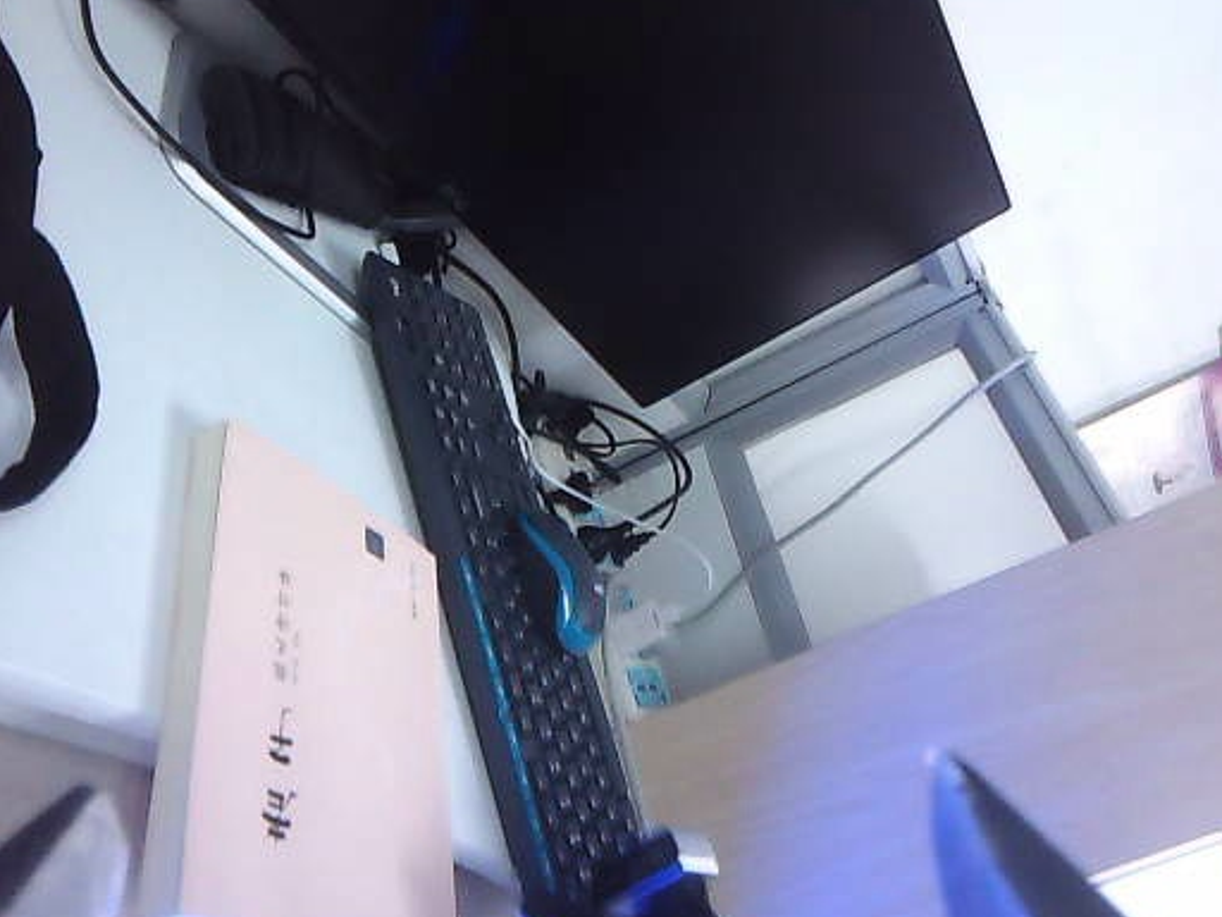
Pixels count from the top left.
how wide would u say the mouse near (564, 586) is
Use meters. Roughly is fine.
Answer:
around 0.05 meters
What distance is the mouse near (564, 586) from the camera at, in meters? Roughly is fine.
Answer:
around 0.66 meters
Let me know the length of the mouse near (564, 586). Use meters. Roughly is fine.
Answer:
around 0.09 meters
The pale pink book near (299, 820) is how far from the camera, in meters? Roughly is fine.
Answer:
around 0.42 meters
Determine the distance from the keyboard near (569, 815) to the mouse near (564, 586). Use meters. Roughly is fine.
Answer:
around 0.13 meters
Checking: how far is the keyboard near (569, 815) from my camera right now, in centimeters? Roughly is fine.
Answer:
around 61 centimeters
